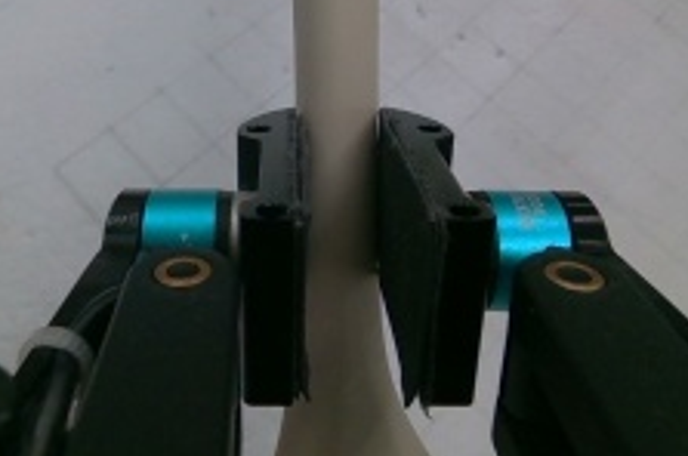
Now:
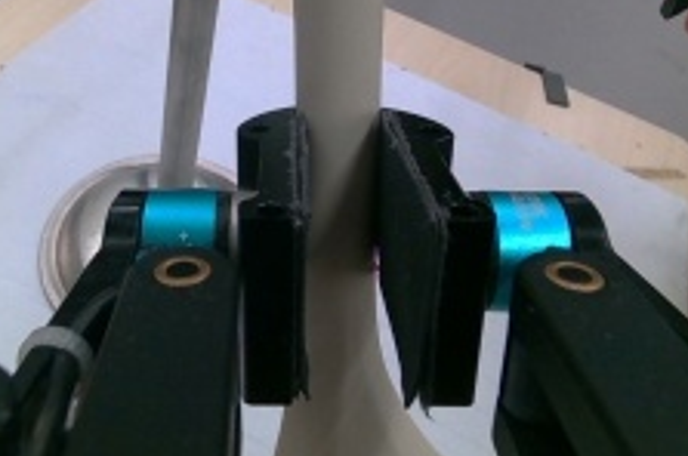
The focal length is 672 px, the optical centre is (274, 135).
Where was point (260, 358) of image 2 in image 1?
on the gripper
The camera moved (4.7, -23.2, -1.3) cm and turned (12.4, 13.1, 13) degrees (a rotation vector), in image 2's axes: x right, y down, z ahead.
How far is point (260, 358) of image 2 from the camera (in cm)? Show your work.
In image 1: it moves with the camera, so can't triangulate
Depth by eye ≈ 8.1 cm
